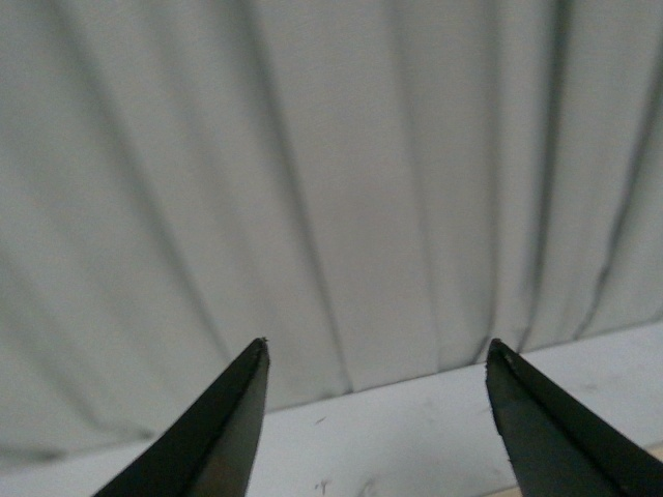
**i need the depth for the spot at pixel (369, 247)
A) 130 millimetres
B) 220 millimetres
C) 370 millimetres**
C

**I need to know: is the spot at pixel (463, 49) nearer the camera than the spot at pixel (176, 439) is?
A) Yes
B) No**
B

**For this image, determine the depth of the spot at pixel (225, 435).
A) 46 millimetres
B) 70 millimetres**
B

**Of the spot at pixel (68, 341) and the spot at pixel (81, 143), is the latter farther from the camera?
A) No
B) Yes**
A

**At what distance from the camera does the spot at pixel (165, 213) appear?
A) 499 millimetres
B) 317 millimetres**
B

